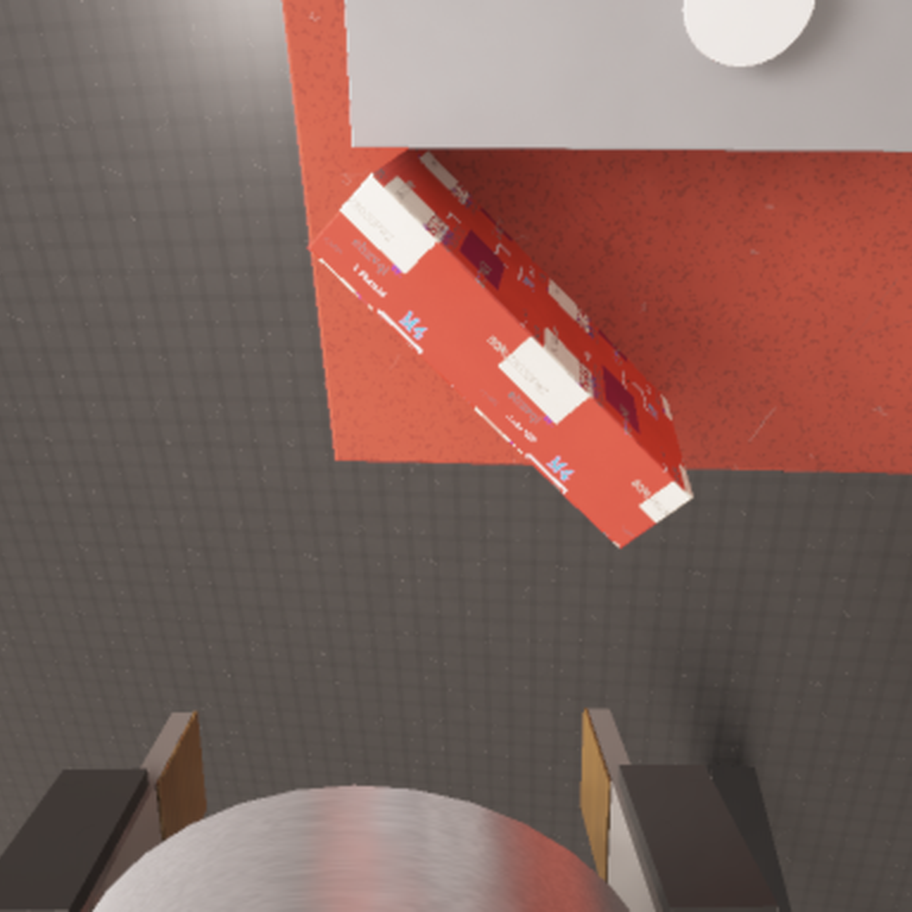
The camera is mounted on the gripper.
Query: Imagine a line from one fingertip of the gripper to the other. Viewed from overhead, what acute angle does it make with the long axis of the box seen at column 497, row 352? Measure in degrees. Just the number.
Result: 45
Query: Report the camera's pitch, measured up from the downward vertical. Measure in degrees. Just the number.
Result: 28
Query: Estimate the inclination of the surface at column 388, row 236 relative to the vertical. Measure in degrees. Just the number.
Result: 90
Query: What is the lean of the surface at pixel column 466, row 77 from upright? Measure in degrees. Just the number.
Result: 90
